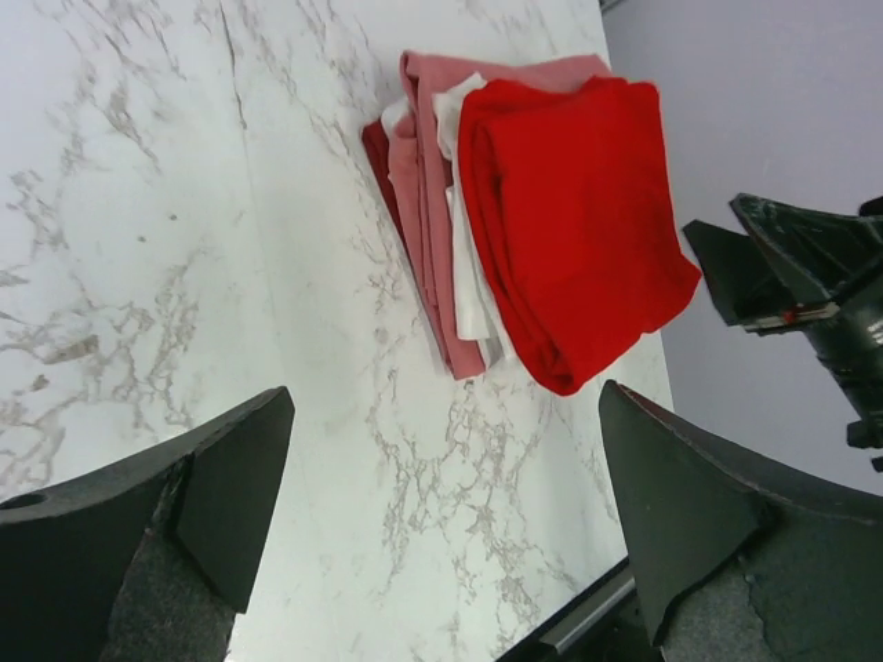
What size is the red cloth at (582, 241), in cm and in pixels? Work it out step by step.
Real size ≈ 20.8 cm
Edge pixels: (548, 92), (611, 361)
Size in the image = sqrt((611 - 548)^2 + (361 - 92)^2) = 276 px
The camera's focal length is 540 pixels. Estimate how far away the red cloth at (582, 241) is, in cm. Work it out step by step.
Depth = focal length * real size / size in the image = 540 * 20.8 / 276 = 40.7 cm
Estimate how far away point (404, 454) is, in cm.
40.8
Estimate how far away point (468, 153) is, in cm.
36.1
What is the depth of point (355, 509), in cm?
37.5
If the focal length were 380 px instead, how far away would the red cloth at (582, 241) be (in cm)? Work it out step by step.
Depth = focal length * real size / size in the image = 380 * 20.8 / 276 = 28.6 cm
